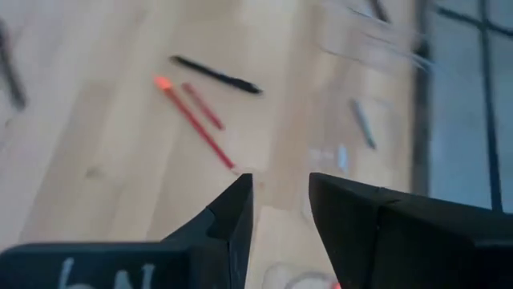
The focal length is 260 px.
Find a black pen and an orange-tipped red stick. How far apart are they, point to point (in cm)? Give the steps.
Black pen: at (244, 85), depth ≈ 40.5 cm
Orange-tipped red stick: at (163, 83), depth ≈ 38.0 cm
Gap across the image ≈ 11.9 cm
Depth gap = 40.5 − 38.0 = 2.5 cm
Distance = √(gap across the image² + depth gap²) = √(11.9² + 2.5²) = 12.2 cm
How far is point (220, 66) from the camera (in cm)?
40.8
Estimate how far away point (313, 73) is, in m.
0.440
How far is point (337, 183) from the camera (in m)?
0.085
